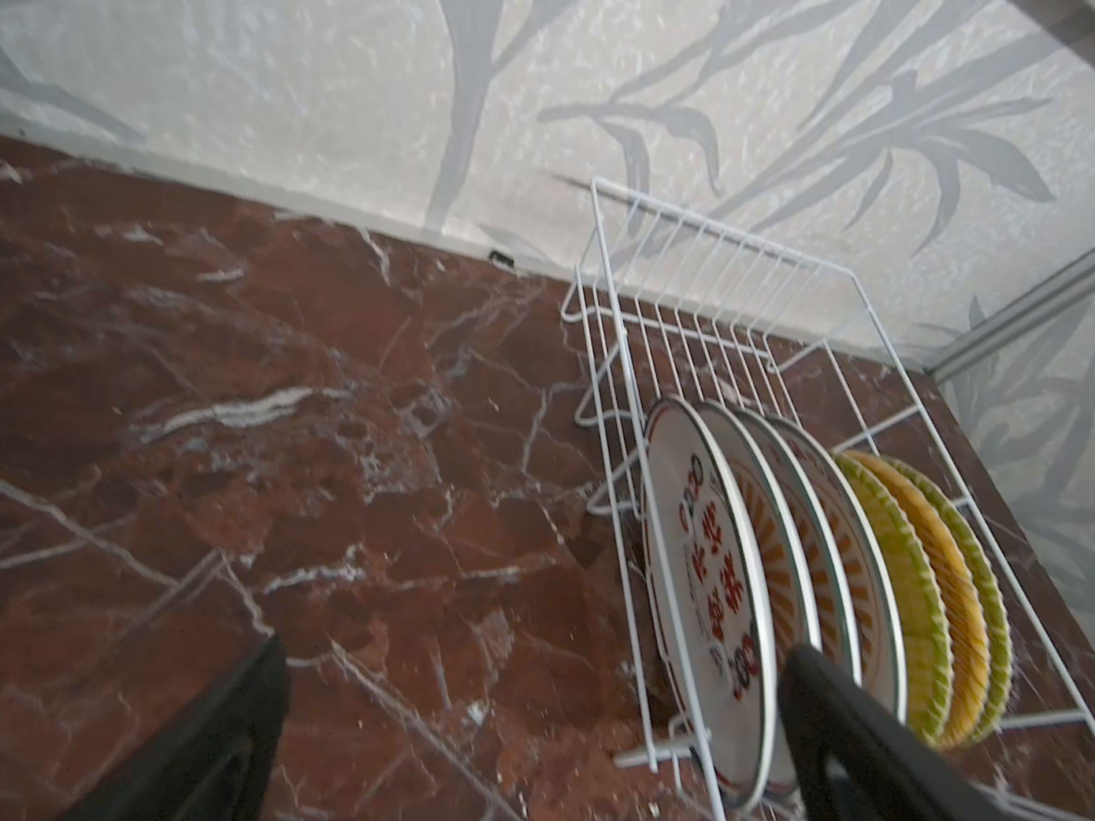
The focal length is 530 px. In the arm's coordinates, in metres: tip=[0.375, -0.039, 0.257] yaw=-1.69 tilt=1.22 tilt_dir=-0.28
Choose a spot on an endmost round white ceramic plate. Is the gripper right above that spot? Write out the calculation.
Endmost round white ceramic plate: pixel (700, 540)
Where the gripper would land: (339, 799)
Offset right in the image ≈ 0.159 m
Offset up in the image ≈ 0.106 m
Image right, in the arm's axes = (cos(yaw), sin(yaw)) = (cos(-1.69), sin(-1.69)) = (-0.119, -0.993)
Image up, in the arm's axes = (-sin(yaw), cos(yaw)) = (0.993, -0.119)
Move = offset right · image right + offset up · image up = 0.159 · (-0.119, -0.993) + 0.106 · (0.993, -0.119) = (0.086, -0.171) m
New position = tip + move = (0.375, -0.039) + (0.086, -0.171) = (0.461, -0.210) m
Length of the move = √(0.086² + (-0.171)²) = 0.191 m
Lined up (within 0.02 m)? 0.191 ≥ 0.02, so no
